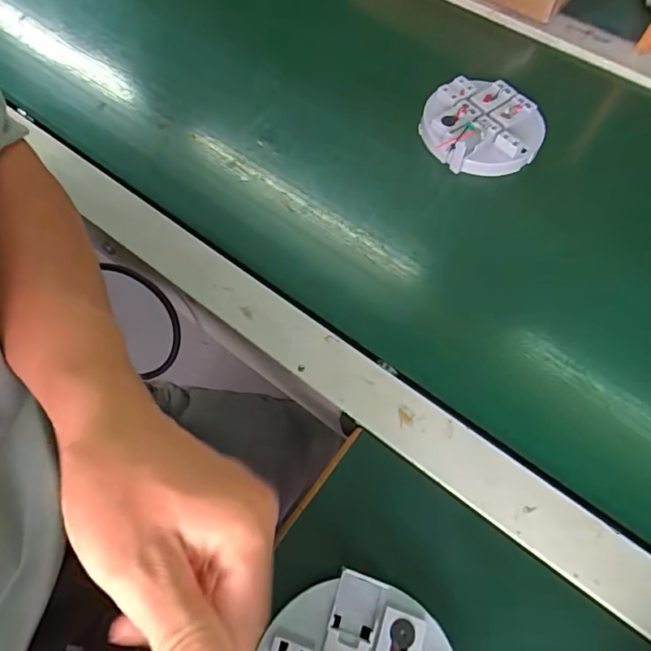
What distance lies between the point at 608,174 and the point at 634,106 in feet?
0.31

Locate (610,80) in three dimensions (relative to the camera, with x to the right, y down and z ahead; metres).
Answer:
(0.284, -0.245, 0.467)

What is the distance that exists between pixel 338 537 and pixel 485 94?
1.263ft

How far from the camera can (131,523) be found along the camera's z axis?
183 millimetres

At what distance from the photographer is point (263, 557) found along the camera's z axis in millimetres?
197

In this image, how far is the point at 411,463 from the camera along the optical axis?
284 mm

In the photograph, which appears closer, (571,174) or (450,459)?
(450,459)

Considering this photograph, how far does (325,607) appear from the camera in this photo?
23.9 cm

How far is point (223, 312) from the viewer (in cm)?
32.5

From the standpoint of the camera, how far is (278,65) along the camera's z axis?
81.4cm

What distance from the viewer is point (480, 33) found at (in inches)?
20.12

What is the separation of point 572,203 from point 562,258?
9.3 centimetres

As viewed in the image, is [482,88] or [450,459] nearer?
[450,459]

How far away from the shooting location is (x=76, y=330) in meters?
0.23

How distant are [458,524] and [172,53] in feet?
3.33

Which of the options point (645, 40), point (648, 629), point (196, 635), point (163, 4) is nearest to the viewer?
point (196, 635)

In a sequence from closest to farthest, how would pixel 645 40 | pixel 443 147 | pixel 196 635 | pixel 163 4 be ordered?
1. pixel 196 635
2. pixel 443 147
3. pixel 645 40
4. pixel 163 4

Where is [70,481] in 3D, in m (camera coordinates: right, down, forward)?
(-0.107, 0.066, 0.197)

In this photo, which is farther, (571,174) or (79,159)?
(571,174)

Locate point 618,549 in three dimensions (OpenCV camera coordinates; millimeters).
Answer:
(165, 126, 263)

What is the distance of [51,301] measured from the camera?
23.6 centimetres

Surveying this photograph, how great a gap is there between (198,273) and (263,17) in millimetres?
613

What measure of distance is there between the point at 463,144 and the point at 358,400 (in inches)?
9.12
